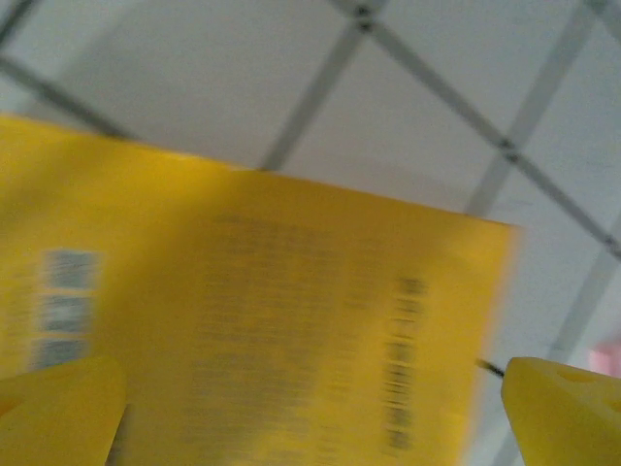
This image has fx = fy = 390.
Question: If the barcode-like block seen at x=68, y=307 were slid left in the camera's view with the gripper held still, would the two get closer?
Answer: no

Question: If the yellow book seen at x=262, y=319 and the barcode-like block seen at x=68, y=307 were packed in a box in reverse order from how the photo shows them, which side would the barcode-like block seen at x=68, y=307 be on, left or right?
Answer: right

